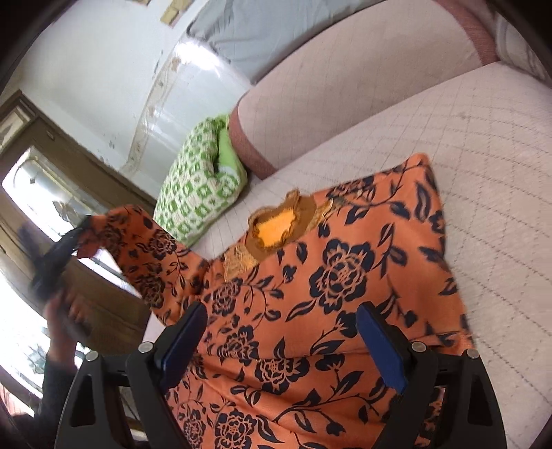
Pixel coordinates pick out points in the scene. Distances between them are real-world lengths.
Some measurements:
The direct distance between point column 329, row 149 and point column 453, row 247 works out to 0.315 m.
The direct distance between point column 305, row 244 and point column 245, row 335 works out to 0.134 m.
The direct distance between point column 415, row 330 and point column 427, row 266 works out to 0.046 m.
